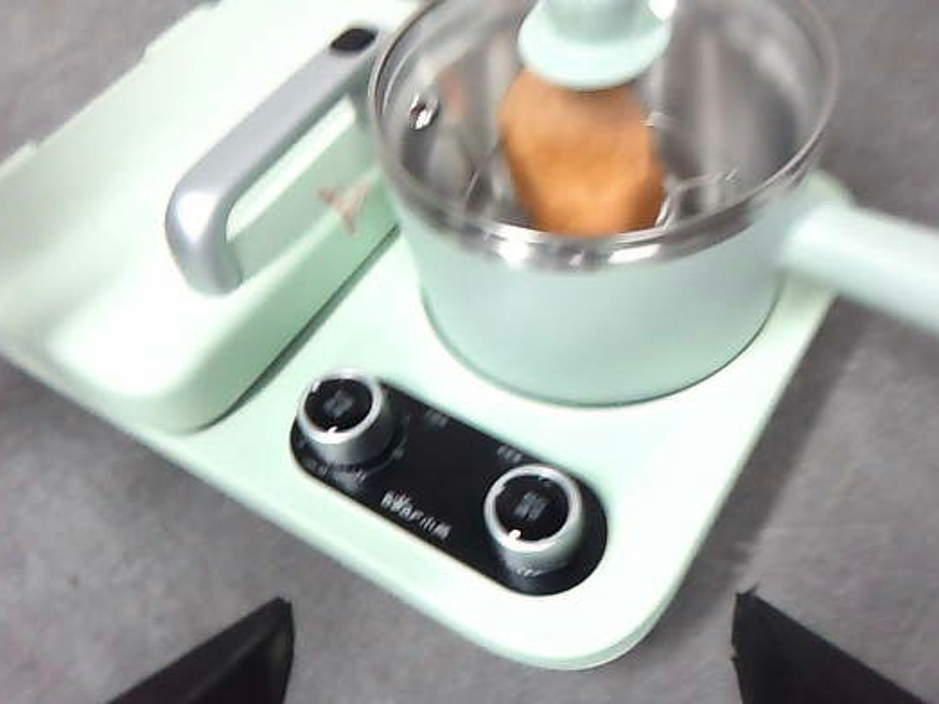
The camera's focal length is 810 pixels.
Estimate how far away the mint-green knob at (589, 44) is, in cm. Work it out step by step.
True span ≈ 4.8 cm
Edge pixels: (519, 44), (668, 44)
Apparent span = 668 - 519 = 149 px
Depth = focal length × true span / apparent span = 810 × 4.8 / 149 = 26.1 cm
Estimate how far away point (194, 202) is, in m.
0.302
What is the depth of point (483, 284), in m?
0.272
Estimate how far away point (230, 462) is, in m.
0.323
